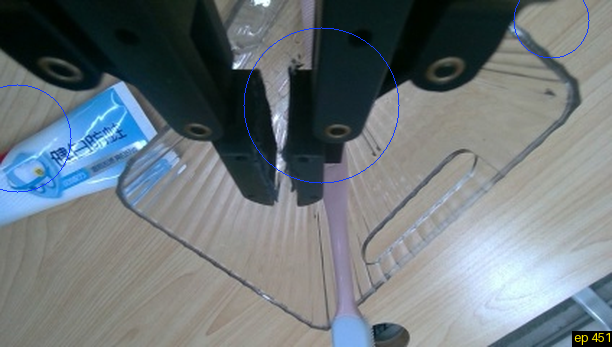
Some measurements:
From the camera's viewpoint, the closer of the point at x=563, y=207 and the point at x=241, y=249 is the point at x=241, y=249.
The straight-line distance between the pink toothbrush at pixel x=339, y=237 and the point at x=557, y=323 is 1.503 m.
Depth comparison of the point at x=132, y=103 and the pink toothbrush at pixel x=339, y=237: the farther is the point at x=132, y=103.
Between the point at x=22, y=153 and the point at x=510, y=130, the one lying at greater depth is the point at x=22, y=153.
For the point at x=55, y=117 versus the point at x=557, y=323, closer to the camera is the point at x=55, y=117.
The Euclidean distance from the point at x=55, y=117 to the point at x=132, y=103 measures 0.058 m.
